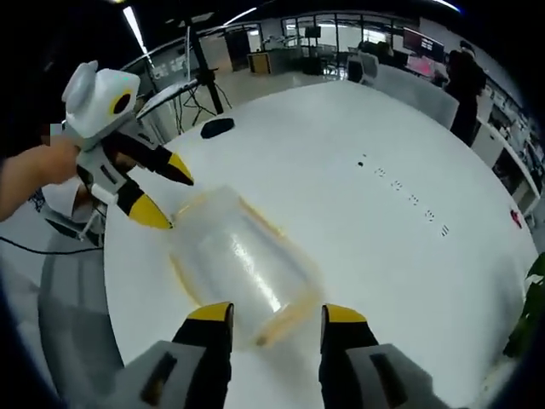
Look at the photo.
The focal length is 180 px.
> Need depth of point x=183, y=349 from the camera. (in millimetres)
about 50 mm
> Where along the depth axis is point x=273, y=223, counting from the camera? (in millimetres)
about 267 mm
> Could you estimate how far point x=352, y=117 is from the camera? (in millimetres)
about 429 mm
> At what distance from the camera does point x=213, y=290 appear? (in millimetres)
about 222 mm
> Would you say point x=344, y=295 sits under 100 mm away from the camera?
nope
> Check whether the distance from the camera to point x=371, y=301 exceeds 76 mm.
yep
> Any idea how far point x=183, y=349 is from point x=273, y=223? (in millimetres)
about 224 mm
